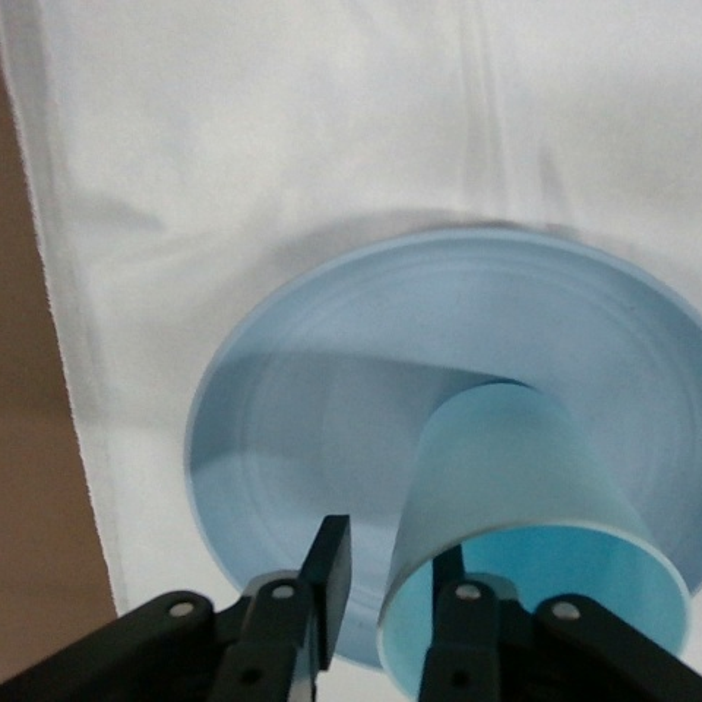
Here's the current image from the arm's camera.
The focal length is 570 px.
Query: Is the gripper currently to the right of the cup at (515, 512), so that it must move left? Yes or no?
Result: no
